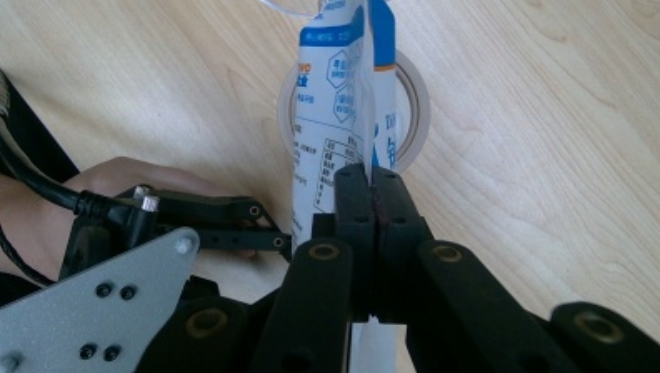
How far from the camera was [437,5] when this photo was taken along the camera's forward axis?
274mm

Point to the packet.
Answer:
[340,84]

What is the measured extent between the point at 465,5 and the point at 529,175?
140 millimetres

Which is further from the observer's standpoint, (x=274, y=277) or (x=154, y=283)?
(x=274, y=277)

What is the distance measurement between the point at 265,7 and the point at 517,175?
23.4 cm

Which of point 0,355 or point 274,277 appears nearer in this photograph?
point 0,355

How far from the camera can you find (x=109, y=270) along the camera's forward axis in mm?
118

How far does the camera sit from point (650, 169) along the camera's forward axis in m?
0.279

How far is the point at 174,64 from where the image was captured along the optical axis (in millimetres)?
277

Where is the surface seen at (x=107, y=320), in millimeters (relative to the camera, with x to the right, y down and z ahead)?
(-74, 45, 121)

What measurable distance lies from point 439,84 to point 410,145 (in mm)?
114

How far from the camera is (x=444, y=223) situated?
281 millimetres

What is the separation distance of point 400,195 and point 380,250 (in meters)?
0.018

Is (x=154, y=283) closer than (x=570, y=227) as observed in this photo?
Yes

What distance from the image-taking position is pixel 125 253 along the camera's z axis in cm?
12.1

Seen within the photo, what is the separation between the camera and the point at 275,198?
11.06 inches

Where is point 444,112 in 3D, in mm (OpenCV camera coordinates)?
(88, -57, 278)

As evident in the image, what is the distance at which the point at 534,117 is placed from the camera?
0.277m
